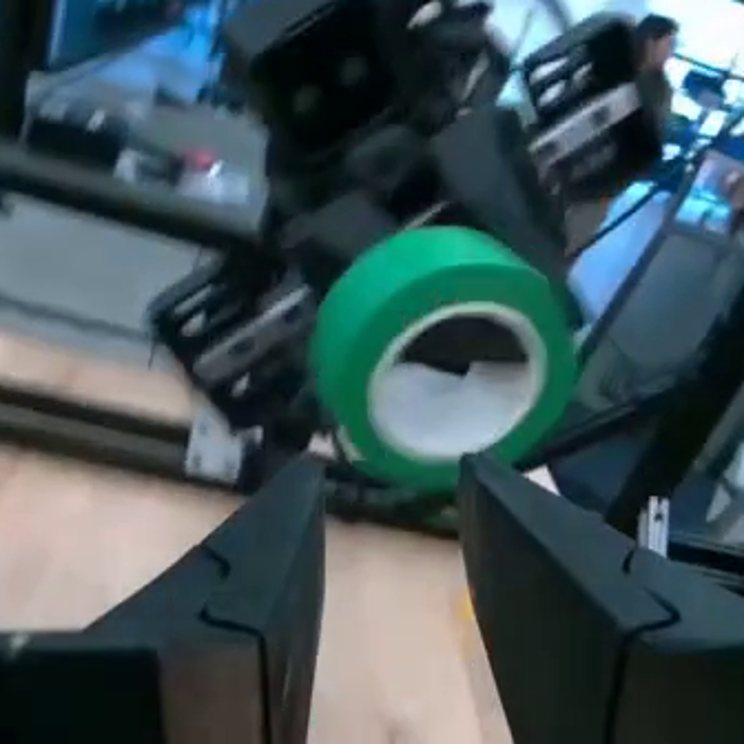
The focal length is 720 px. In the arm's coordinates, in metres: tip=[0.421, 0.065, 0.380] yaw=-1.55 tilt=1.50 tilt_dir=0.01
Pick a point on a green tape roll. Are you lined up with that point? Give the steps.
Green tape roll: at (441, 275)
Going straight down, the gripper lands: below the picture
Gap right in the picture ~ 0.012 m
Gap up in the picture ~ 0.064 m
Picture right, in the arm's axes = (cos(yaw), sin(yaw)) = (cos(-1.55), sin(-1.55)) = (0.021, -1.000)
Picture up, in the arm's axes = (-sin(yaw), cos(yaw)) = (1.000, 0.021)
Move = gap right * picture right + gap up * picture up = 0.012 * (0.021, -1.000) + 0.064 * (1.000, 0.021) = (0.064, -0.011) m
Target = tip + move = (0.421, 0.065) + (0.064, -0.011) = (0.485, 0.054) m
Length of the move = sqrt(0.064**2 + (-0.011)**2) = 0.065 m
Lined up (within 0.02 m)? 0.065 >= 0.02, so no
